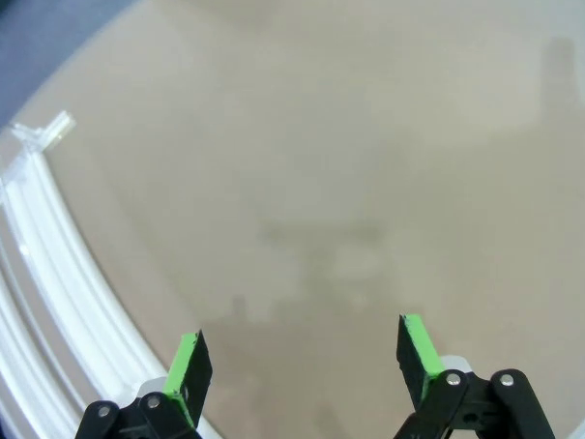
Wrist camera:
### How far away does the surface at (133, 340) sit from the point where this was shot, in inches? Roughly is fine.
about 9 inches

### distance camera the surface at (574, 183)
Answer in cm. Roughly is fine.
about 23 centimetres

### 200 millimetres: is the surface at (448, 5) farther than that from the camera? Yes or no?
yes

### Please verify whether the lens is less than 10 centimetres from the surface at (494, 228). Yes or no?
no

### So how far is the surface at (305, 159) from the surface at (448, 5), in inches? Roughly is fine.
about 8 inches

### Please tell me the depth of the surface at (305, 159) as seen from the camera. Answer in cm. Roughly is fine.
about 25 centimetres

